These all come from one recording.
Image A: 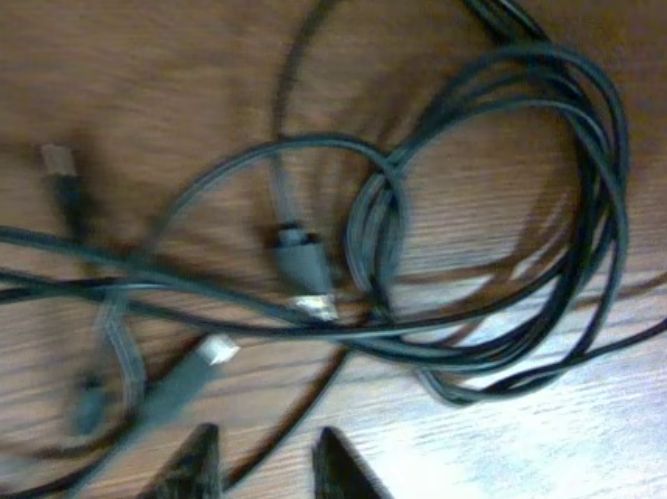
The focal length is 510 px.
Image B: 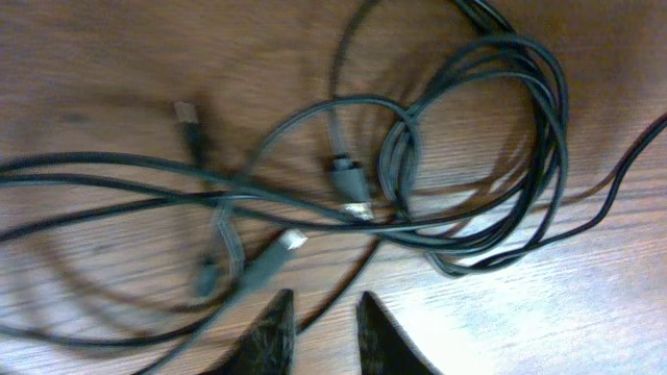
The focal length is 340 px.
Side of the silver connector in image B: left.
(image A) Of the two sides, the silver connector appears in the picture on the left.
